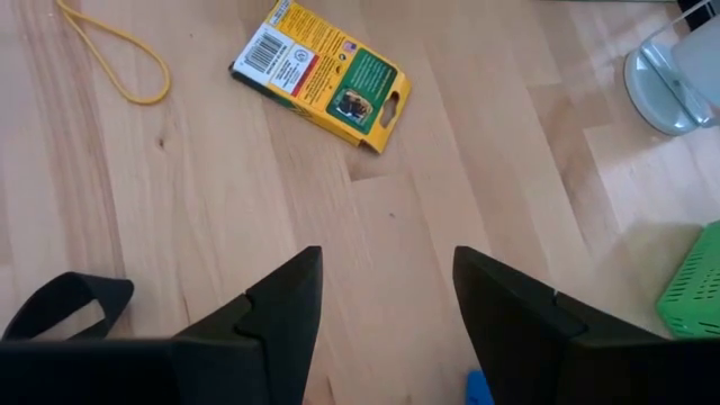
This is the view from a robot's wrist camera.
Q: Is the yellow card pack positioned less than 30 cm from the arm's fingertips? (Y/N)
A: Y.
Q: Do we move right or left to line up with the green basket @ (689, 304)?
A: right
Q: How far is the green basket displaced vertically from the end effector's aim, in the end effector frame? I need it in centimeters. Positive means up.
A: -11.9
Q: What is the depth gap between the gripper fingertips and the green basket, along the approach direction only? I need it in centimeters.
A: 14.2
